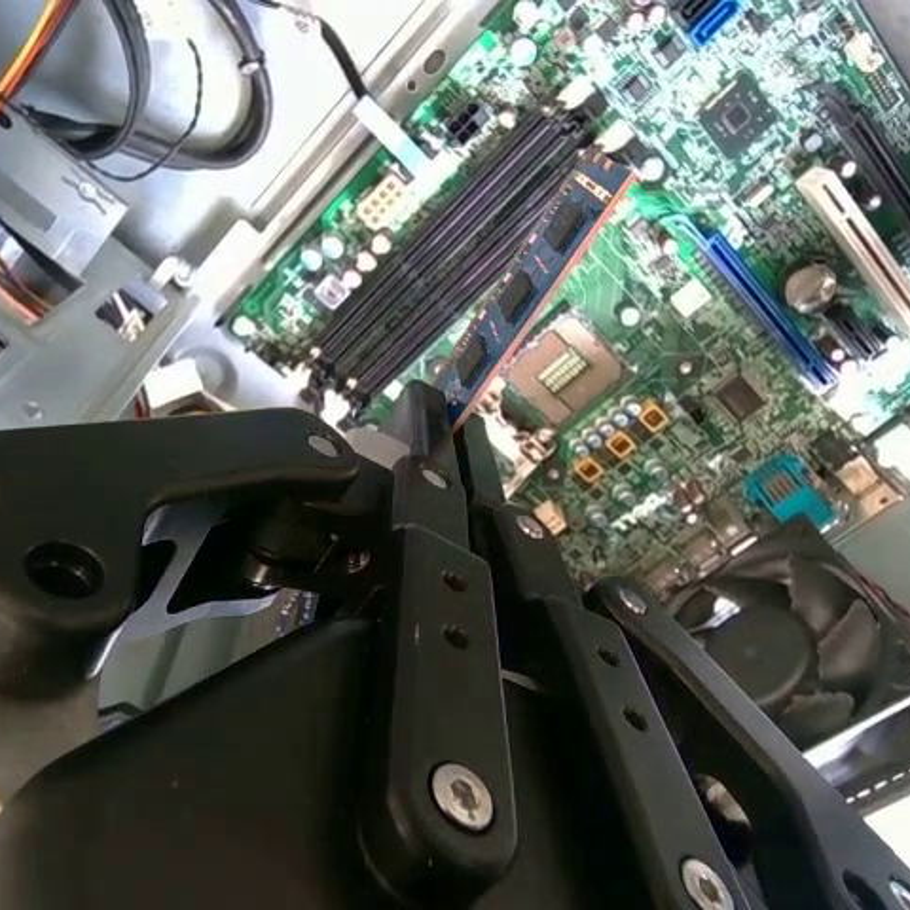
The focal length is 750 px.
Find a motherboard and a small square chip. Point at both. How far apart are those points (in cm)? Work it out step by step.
Motherboard: at (800, 264), depth ≈ 29.9 cm
Small square chip: at (738, 118), depth ≈ 27.4 cm
Offset across the image ≈ 6.0 cm
Depth offset = 29.9 - 27.4 = 2.5 cm
Total distance = sqrt(offset across the image^2 + depth offset^2) = sqrt(6.0^2 + 2.5^2) = 6.5 cm
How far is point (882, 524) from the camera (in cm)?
30.9
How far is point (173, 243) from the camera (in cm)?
31.0
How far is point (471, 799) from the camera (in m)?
0.06
